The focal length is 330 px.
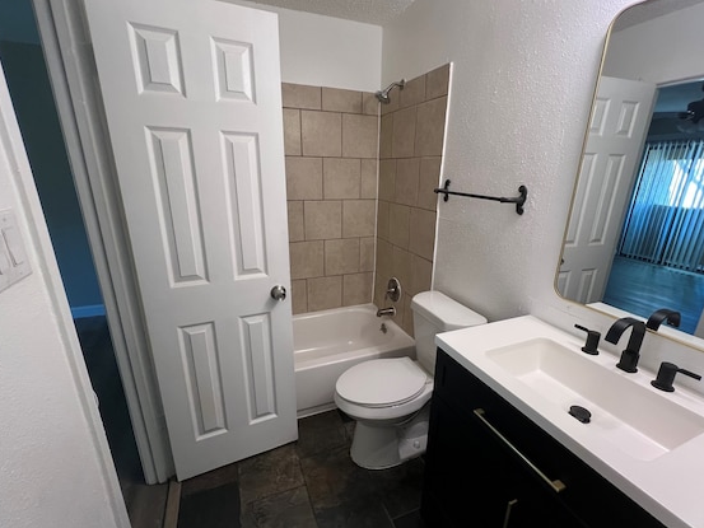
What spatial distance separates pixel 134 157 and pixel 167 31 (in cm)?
42

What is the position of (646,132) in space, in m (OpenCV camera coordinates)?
(0.85, -0.38, 0.97)

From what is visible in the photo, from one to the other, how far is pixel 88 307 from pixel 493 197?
374 cm

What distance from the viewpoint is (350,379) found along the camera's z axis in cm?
161

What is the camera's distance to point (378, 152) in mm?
2406

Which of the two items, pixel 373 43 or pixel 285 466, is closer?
pixel 285 466

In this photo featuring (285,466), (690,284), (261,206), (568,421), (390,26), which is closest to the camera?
(568,421)

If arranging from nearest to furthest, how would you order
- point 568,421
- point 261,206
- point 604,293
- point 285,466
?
point 568,421
point 604,293
point 261,206
point 285,466

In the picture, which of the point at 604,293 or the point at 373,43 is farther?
the point at 373,43

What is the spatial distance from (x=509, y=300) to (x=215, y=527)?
154cm

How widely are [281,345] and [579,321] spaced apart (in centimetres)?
122

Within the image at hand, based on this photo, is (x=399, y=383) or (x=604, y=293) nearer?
(x=604, y=293)

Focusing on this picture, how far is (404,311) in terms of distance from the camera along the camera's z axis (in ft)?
7.32

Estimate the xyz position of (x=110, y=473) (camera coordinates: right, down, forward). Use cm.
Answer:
(-62, 54, 85)

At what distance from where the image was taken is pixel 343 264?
2.53 meters

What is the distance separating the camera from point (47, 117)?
9.62 ft

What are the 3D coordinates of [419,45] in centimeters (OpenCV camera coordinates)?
(37, -119, 186)

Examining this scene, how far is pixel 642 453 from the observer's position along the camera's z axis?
2.61 ft

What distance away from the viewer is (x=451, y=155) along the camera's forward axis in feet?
5.45

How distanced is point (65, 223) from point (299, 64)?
266 cm

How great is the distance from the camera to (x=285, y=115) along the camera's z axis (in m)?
2.12

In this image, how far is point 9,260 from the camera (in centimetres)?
57

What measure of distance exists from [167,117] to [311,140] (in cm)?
115
